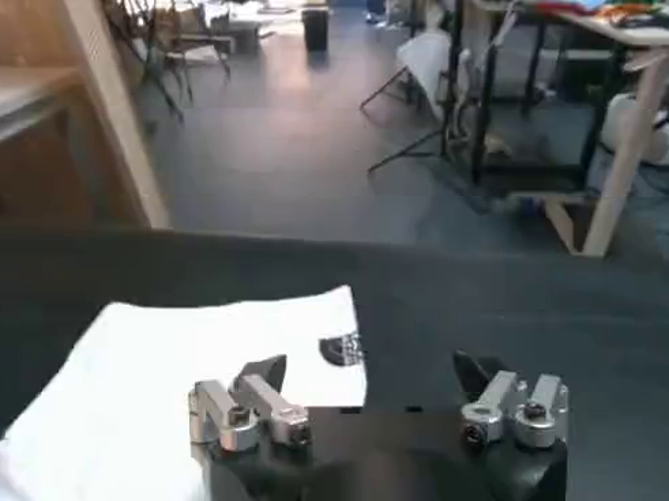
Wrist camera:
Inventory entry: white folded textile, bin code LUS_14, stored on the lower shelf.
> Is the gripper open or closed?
Open
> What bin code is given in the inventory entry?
LUS_14
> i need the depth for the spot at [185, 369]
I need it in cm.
27.7 centimeters.
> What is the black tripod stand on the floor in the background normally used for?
Holding up equipment
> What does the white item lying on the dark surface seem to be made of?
It seems to be made of fabric.
